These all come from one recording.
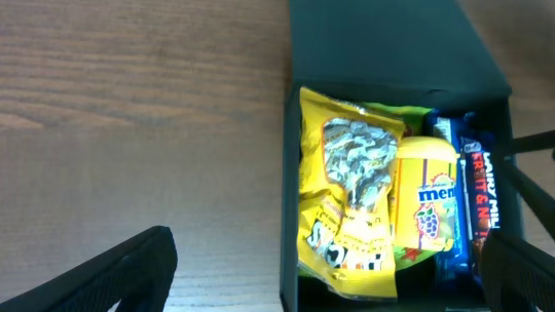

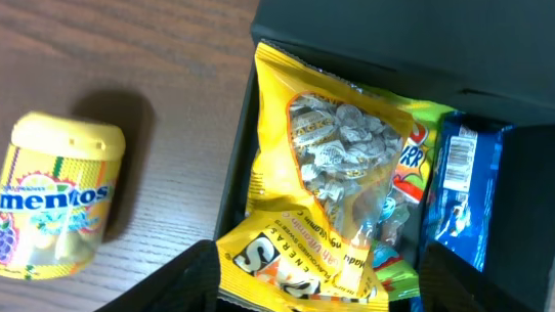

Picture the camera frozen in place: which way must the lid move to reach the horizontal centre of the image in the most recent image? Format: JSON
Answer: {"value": "right"}
